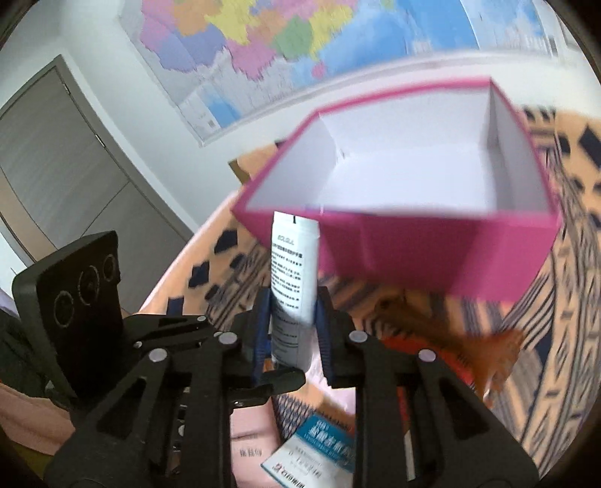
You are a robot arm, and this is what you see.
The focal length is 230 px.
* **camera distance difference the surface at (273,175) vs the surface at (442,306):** 13 cm
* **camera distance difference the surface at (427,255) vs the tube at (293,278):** 3 cm
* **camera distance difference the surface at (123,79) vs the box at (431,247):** 46 cm
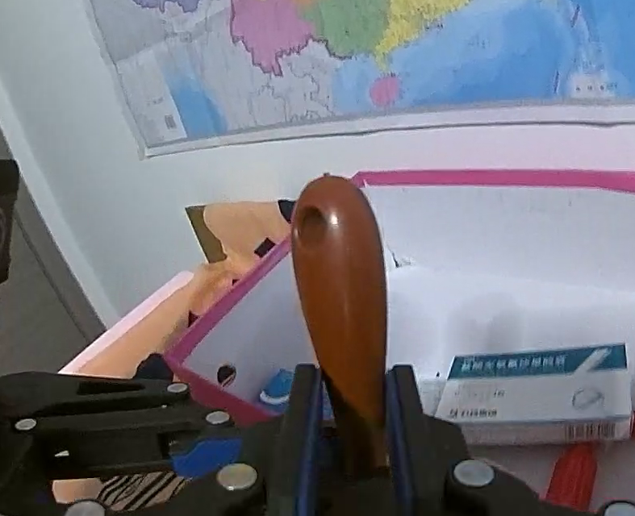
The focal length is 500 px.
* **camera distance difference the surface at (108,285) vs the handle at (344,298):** 129 cm
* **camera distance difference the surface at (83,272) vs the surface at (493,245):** 105 cm
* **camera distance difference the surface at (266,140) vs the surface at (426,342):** 20 cm
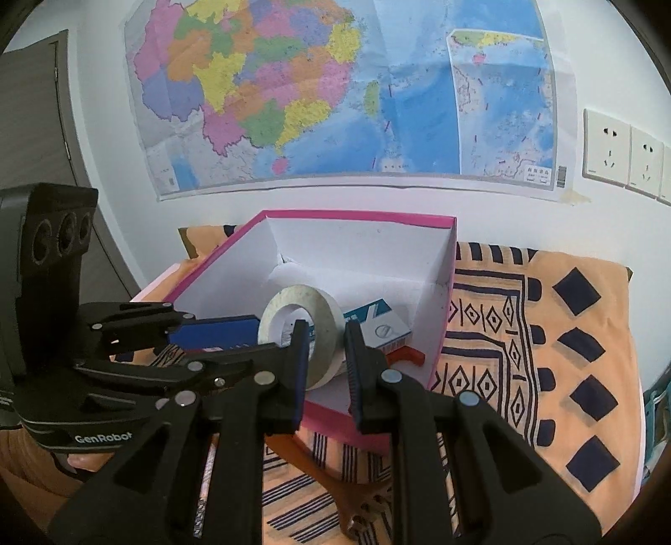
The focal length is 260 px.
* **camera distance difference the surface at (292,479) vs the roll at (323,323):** 5 cm
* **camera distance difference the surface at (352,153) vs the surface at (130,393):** 26 cm
